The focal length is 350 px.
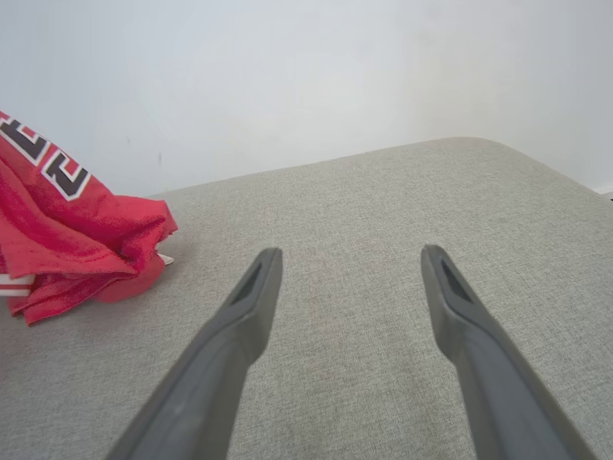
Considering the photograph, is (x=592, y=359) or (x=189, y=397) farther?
(x=592, y=359)

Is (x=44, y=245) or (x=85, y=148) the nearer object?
(x=44, y=245)

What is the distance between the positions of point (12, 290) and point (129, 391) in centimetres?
12.3

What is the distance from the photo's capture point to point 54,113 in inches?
22.39

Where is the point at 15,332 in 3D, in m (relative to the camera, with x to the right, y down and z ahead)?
(-0.203, 0.072, 0.264)

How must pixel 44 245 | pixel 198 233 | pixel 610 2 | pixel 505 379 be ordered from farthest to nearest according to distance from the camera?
pixel 610 2
pixel 198 233
pixel 44 245
pixel 505 379

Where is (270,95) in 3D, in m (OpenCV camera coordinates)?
(-0.054, -0.215, 0.576)

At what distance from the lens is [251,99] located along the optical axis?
0.578 m

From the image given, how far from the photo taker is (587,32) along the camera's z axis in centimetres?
53.8

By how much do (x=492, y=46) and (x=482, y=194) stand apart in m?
0.394

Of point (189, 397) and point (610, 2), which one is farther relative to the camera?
point (610, 2)

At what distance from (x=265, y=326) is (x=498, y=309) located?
0.170 metres

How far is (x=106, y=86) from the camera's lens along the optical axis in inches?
21.92

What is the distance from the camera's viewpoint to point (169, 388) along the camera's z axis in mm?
68

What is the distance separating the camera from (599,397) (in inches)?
5.57

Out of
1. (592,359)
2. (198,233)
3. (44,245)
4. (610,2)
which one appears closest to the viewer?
(592,359)

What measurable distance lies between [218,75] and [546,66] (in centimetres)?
56.5

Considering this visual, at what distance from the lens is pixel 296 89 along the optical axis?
0.574m

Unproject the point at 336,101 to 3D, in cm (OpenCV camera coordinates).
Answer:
(5.2, -21.5, 58.5)

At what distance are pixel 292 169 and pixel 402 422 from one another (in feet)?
1.166

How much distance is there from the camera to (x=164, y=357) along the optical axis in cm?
21.9

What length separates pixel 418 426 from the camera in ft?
0.513

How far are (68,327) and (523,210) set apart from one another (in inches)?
14.49
